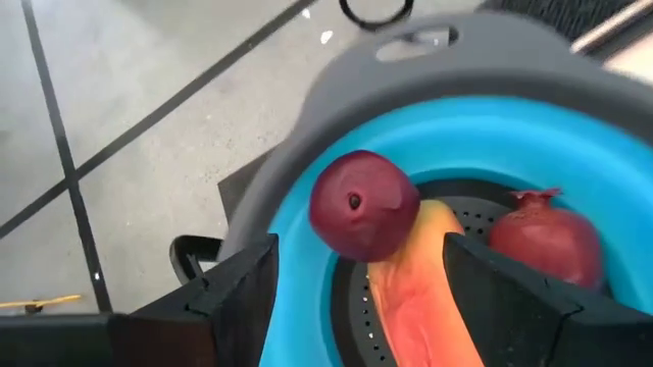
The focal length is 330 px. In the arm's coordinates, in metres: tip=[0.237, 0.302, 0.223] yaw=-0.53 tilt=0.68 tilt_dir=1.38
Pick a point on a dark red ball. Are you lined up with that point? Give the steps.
Dark red ball: pixel (363, 204)
Where the gripper would land if it went straight down: (368, 249)
Gap right in the image ≈ 0.000 m
Gap up in the image ≈ 0.015 m
Image right, in the arm's axes = (cos(yaw), sin(yaw)) = (cos(-0.53), sin(-0.53)) = (0.863, -0.506)
Image up, in the arm's axes = (-sin(yaw), cos(yaw)) = (0.506, 0.863)
Move = gap right × image right + gap up × image up = 0.000 × (0.863, -0.506) + 0.015 × (0.506, 0.863) = (0.008, 0.013) m
Target = tip + move = (0.237, 0.302) + (0.008, 0.013) = (0.245, 0.315) m
Length of the move = √(0.008² + 0.013²) = 0.015 m
Lined up (within 0.02 m)? 0.015 < 0.02, so yes
